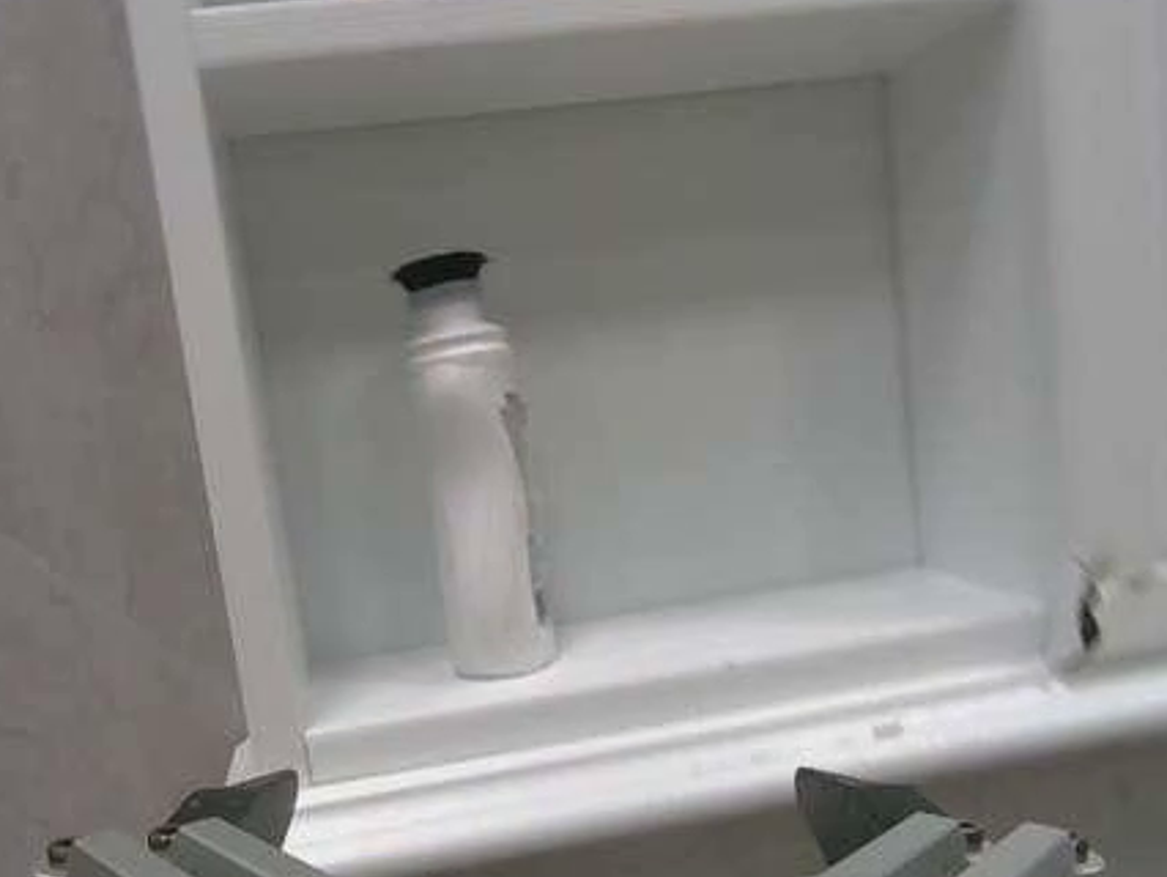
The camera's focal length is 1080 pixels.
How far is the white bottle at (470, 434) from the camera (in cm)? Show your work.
Real size ≈ 15.6 cm
Edges: (443, 252), (506, 675)
Size in pixels = √((506 − 443)² + (675 − 252)²) = 428 px
Distance = focal length × real size ÷ size in pixels = 1080 × 15.6 ÷ 428 = 39.4 cm
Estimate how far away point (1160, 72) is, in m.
0.361
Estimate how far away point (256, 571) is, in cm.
34.9
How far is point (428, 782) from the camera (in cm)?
36.5
